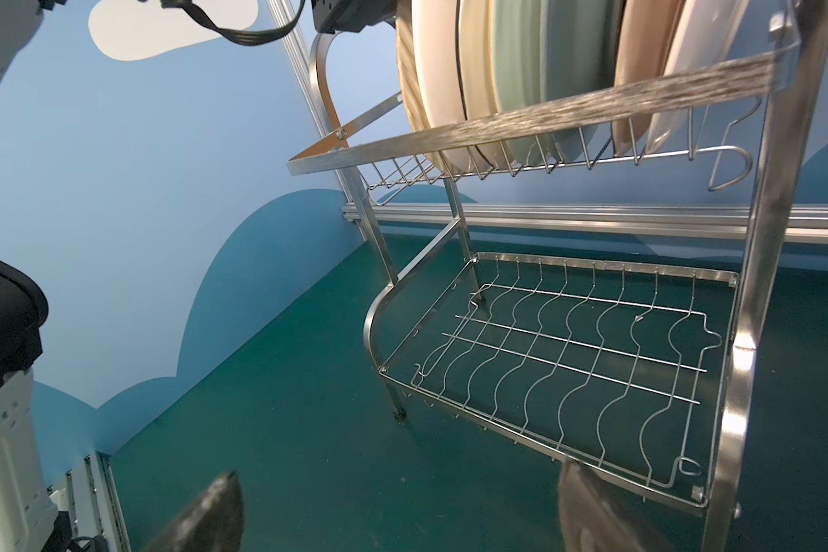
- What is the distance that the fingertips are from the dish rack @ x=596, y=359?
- Approximately 0.421 metres.
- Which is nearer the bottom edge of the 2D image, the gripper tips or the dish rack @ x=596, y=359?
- The gripper tips.
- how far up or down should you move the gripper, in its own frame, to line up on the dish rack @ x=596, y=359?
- Down: 0.186 metres.
